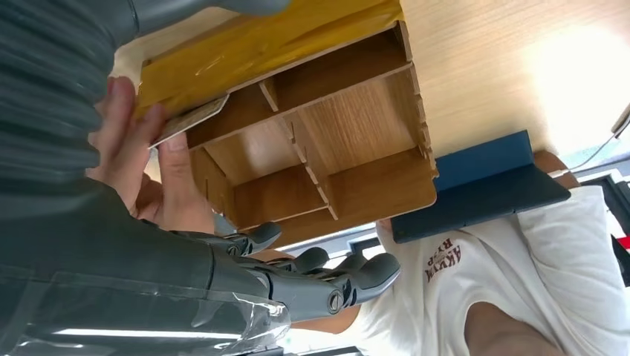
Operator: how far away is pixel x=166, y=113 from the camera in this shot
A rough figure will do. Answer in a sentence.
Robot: I'd say 24 cm.
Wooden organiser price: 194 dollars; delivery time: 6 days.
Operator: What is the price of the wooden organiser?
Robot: 194 dollars
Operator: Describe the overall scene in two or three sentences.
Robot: A dark grey robotic hand reaches in from the left beside an open wooden box divided into compartments. A human hand holds a thin, flat item at the edge of the box, and a person in a white shirt is at the bottom of the view. A dark blue angled object and a light wood-grain surface are on the right.
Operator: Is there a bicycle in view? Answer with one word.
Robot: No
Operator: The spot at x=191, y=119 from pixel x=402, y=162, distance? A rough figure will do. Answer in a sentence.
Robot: It comes to 20 cm.
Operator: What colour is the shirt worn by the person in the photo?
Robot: White, with dark red lettering
